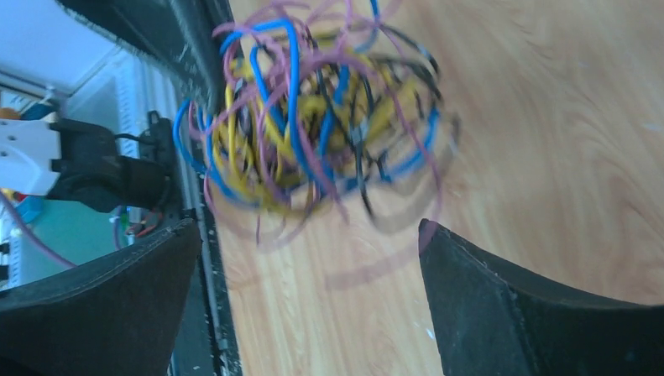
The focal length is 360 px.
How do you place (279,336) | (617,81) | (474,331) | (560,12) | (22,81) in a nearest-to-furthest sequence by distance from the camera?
(474,331) → (617,81) → (560,12) → (279,336) → (22,81)

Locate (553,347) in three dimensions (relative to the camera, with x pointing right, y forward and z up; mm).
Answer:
(38, 63, -27)

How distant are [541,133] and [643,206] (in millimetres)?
81

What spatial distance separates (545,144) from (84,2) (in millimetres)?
302

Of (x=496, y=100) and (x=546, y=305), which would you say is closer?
(x=546, y=305)

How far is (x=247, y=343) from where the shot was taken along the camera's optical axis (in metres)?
0.388

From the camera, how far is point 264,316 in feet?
1.256

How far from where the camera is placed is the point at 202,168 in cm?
47.5

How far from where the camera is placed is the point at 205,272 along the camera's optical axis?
0.439 meters

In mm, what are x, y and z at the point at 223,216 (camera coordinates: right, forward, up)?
(-132, 435, -34)

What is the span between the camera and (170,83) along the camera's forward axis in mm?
530

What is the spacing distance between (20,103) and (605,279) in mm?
1055

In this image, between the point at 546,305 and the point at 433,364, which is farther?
the point at 433,364

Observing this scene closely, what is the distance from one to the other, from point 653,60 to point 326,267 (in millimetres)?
303

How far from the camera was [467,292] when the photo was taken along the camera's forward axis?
3.90 inches

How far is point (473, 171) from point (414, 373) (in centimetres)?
17.6

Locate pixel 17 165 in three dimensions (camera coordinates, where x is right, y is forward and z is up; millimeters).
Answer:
(-298, 327, 21)

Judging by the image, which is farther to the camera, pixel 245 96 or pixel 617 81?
pixel 617 81

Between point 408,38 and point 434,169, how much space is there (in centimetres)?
13.7

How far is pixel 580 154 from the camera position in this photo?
0.272m

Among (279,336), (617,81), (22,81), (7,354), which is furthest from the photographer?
(22,81)

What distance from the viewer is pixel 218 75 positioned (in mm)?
114

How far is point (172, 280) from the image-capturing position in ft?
0.400
